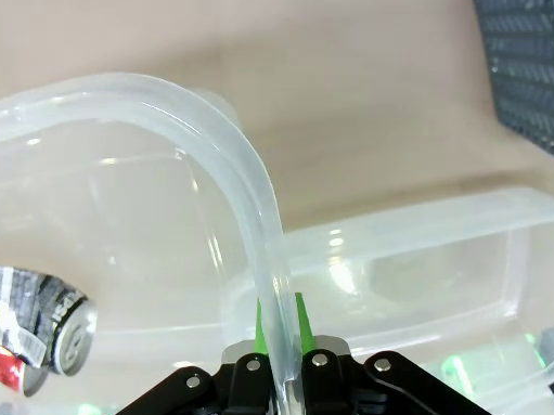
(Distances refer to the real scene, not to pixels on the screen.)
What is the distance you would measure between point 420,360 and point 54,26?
0.511 m

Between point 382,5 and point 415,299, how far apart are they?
0.283m

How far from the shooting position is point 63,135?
298 millimetres

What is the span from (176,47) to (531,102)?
276 mm

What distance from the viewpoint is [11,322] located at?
179 millimetres

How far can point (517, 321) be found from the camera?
398 millimetres

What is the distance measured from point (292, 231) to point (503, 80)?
0.228m

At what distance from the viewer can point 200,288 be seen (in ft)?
1.170

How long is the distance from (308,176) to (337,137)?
0.137ft

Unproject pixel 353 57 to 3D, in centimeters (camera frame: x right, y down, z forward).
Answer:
(6.1, -12.0, 29.7)

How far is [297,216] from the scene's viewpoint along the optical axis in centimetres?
34.8

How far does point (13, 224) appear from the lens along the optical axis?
331 millimetres

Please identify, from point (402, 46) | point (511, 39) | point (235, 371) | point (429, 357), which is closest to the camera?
point (235, 371)

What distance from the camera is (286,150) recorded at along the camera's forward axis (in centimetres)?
32.6

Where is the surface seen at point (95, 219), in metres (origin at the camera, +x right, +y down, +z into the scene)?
(-0.163, 0.009, 0.330)

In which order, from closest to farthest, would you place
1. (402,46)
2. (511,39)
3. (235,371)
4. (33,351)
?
(235,371)
(33,351)
(511,39)
(402,46)

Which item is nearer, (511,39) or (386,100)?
(511,39)

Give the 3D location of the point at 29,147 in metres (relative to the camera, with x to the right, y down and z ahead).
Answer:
(-0.218, -0.056, 0.299)

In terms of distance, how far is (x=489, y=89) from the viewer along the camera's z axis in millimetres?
303

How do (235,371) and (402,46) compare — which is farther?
(402,46)

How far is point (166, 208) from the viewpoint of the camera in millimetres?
326

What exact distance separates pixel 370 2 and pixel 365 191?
161 millimetres

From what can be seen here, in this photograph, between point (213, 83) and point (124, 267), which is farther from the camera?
point (124, 267)
